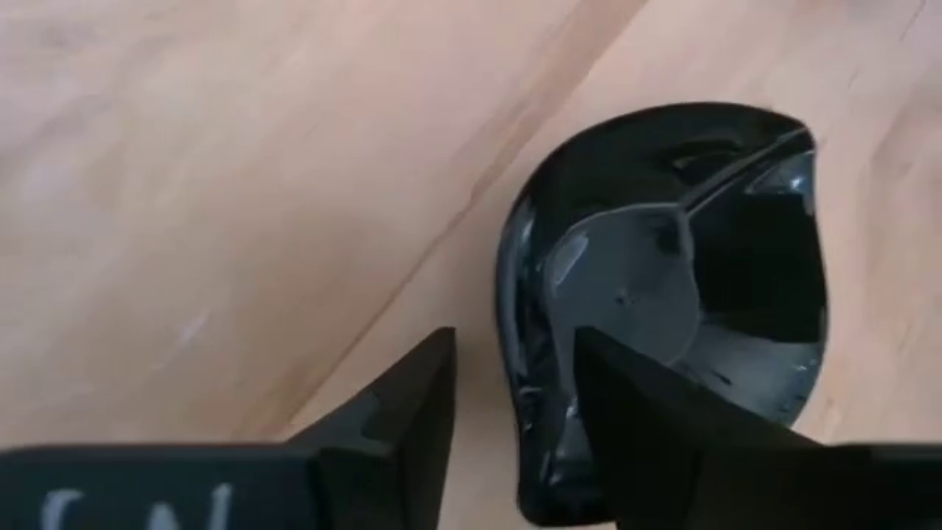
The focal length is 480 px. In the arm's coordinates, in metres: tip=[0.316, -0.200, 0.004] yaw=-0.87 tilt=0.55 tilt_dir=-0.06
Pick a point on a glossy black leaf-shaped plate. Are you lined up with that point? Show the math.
Glossy black leaf-shaped plate: pixel (664, 280)
Where the gripper would land: (518, 352)
Offset right in the picture ≈ 0.023 m
Offset up in the picture ≈ 0.017 m
Picture right, in the arm's axes = (cos(yaw), sin(yaw)) = (cos(-0.87), sin(-0.87)) = (0.645, -0.764)
Picture up, in the arm's axes = (-sin(yaw), cos(yaw)) = (0.764, 0.645)
Move = offset right * picture right + offset up * picture up = 0.023 * (0.645, -0.764) + 0.017 * (0.764, 0.645) = (0.028, -0.007) m
New position = tip + move = (0.316, -0.200) + (0.028, -0.007) = (0.344, -0.207) m
Length of the move = sqrt(0.028^2 + (-0.007)^2) = 0.029 m
Lined up (within 0.02 m)? 0.029 >= 0.02, so no
